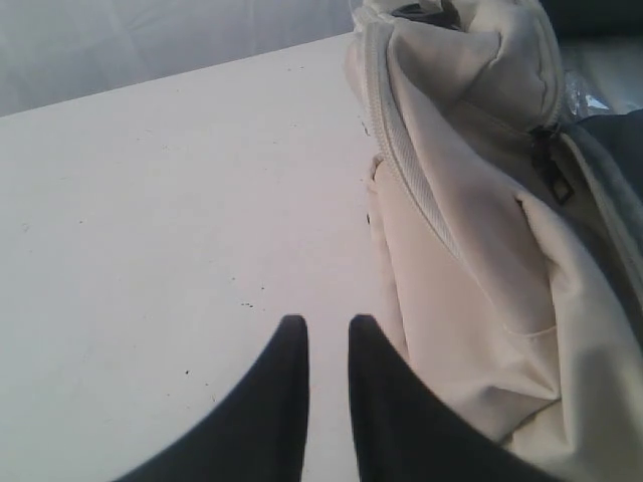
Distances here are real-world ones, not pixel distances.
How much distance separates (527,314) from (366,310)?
0.147m

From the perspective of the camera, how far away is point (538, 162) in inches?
9.05

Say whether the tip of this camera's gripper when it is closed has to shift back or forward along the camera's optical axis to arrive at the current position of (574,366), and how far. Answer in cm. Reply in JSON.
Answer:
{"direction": "forward", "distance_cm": 5.9}

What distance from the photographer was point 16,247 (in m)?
0.454

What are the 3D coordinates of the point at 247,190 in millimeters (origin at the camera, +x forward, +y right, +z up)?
(457, -67, 26)

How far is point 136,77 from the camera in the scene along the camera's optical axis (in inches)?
30.14

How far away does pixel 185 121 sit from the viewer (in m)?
0.589

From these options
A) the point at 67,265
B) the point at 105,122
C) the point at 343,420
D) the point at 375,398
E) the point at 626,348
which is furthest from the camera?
the point at 105,122

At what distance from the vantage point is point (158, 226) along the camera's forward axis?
0.440 meters

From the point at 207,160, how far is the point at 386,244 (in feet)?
0.790

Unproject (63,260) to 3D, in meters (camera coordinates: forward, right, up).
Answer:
(0.427, -0.219, -0.036)

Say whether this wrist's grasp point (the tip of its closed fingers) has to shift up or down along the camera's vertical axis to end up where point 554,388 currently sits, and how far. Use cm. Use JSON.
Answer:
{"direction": "down", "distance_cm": 3.3}

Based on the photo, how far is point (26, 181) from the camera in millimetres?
546

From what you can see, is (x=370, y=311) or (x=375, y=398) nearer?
(x=375, y=398)

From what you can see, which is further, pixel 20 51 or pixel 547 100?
pixel 20 51

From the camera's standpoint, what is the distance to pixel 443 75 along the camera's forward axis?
8.23 inches

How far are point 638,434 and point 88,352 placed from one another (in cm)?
31.9

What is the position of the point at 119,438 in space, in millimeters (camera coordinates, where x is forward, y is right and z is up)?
(290, -117, -128)

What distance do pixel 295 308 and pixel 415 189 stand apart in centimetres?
16.8

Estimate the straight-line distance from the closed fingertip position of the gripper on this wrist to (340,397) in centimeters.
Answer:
17.6

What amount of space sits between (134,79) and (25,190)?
30.0 cm

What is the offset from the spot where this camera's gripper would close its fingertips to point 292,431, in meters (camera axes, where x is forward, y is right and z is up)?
(-0.036, -0.006, -0.004)

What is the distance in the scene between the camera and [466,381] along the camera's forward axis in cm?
22.4

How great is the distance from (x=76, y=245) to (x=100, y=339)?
0.409 feet

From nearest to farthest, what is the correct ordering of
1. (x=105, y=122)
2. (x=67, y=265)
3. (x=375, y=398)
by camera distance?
(x=375, y=398) < (x=67, y=265) < (x=105, y=122)

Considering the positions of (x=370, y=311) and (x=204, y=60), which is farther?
(x=204, y=60)

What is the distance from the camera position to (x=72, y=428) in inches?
11.82
